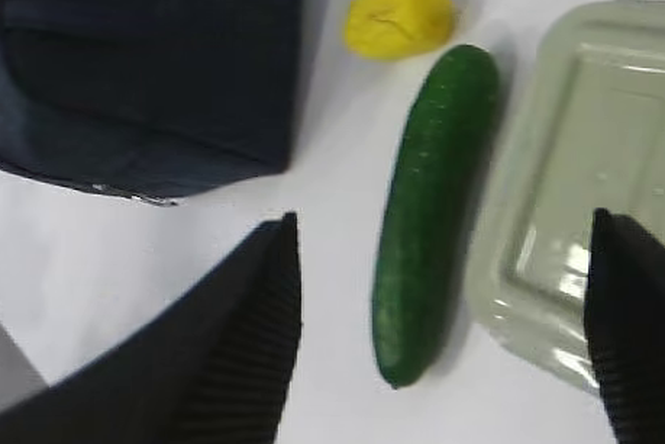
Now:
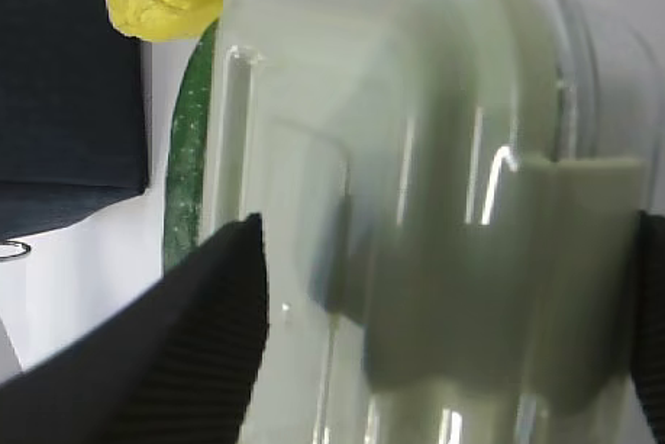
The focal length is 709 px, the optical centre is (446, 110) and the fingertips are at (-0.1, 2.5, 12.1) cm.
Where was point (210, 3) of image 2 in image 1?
[432, 38]
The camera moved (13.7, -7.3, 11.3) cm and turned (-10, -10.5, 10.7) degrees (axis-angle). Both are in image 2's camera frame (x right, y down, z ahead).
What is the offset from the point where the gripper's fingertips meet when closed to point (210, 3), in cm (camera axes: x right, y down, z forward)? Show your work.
Match in image 1: (432, 38)
Lens distortion: small
Corrected for the turn = (432, 38) rotated by (10, 10.5, -10.7) degrees = (538, -100)
Shift in x = 538 − 210 = 328 px
Pixels from centre = 538 − 446 = 92 px
Depth = (focal length × move right − pixels from centre × move ahead) ÷ shift = (709 × 13.7 − 92 × 11.3) ÷ 328 = (9713.3 − 1039.6) ÷ 328 = 8673.7 ÷ 328 = 26.4 cm
Right of the camera = (x − centre x) × depth ÷ focal length = (210 − 446) × 26.4 ÷ 709 = -8.8 cm
Down from the camera = (y − centre y) × depth ÷ focal length = (3 − 110) × 26.4 ÷ 709 = -4.0 cm
From the fingertips = (right, down, depth) − fingertips = (-8.8, -4.0, 26.4) − (-0.1, 2.5, 12.1) = (-8.7, -6.5, 14.3) cm
Between the fingers? no
